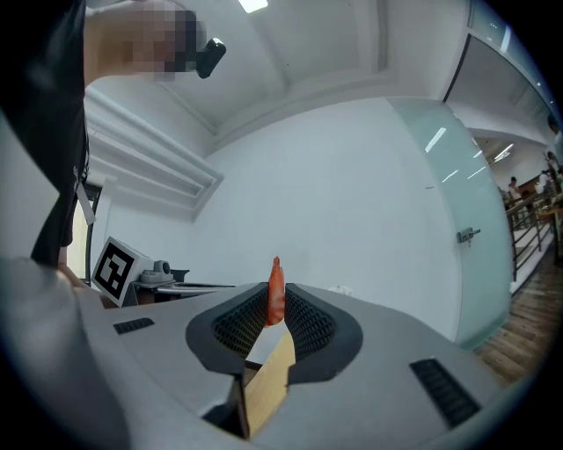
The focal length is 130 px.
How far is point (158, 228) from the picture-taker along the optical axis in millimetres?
1104

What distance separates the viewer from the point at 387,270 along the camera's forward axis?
28.25 inches

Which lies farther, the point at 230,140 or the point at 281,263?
the point at 230,140

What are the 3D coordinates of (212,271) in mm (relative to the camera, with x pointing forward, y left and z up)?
(1258, 726, -517)

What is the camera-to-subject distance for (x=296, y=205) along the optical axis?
104.3 cm

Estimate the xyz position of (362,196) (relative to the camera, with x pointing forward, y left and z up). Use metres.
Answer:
(0.861, -0.586, 0.185)

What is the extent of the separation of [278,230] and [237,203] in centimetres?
52.1

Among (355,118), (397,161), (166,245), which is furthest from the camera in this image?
(166,245)

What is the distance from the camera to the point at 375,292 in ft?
2.36

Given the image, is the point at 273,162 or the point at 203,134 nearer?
the point at 273,162

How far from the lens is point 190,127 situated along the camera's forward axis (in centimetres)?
142.3

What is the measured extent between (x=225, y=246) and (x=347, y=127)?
5.304ft

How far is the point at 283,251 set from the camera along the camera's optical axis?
40.05 inches

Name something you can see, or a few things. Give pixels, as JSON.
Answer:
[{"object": "shrimp", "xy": [274, 291]}]

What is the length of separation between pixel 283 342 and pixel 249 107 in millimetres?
2702

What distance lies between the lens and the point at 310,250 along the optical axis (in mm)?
941

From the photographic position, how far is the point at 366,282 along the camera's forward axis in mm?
757

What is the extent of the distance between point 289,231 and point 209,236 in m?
0.91
